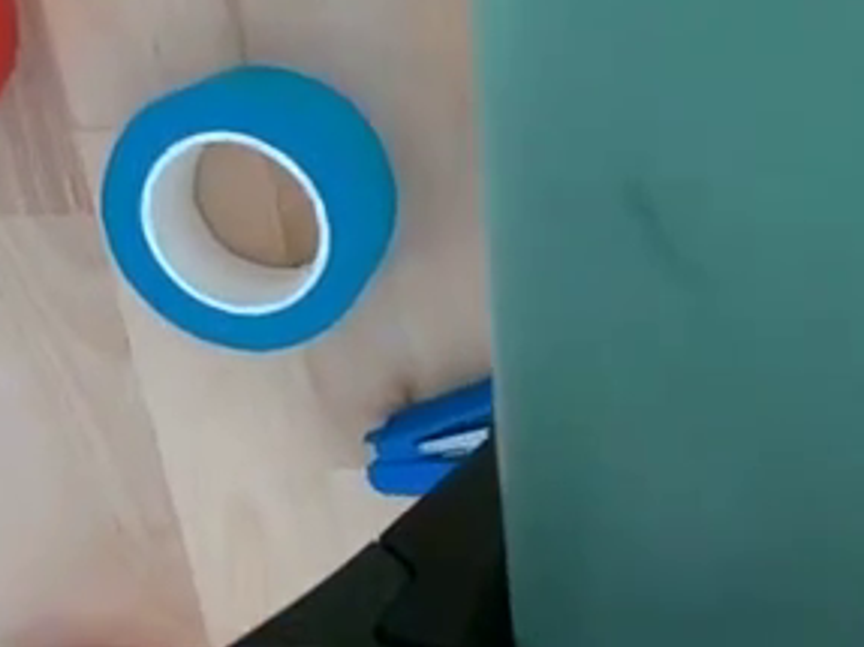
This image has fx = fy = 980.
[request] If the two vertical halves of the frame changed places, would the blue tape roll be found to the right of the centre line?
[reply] yes
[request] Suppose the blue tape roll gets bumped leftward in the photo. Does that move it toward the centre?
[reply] no
